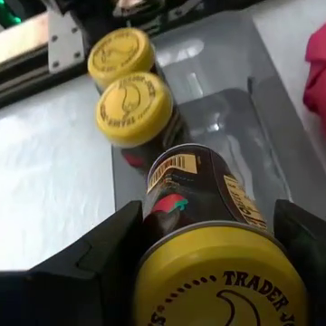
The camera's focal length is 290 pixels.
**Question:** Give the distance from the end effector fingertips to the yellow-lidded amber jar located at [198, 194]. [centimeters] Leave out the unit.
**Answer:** 1.9

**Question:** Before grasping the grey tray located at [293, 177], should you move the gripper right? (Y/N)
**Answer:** Y

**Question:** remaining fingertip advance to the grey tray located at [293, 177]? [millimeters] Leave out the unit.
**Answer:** 133

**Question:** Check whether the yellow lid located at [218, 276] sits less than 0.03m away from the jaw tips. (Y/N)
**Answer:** N

